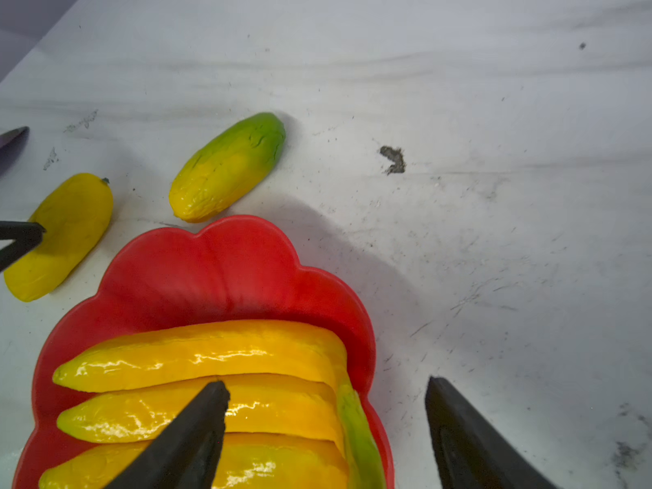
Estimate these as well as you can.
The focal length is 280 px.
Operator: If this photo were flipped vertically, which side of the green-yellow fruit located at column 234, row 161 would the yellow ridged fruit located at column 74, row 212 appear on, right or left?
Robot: left
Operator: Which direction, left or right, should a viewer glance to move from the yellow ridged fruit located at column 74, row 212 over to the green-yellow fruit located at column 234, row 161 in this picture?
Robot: right
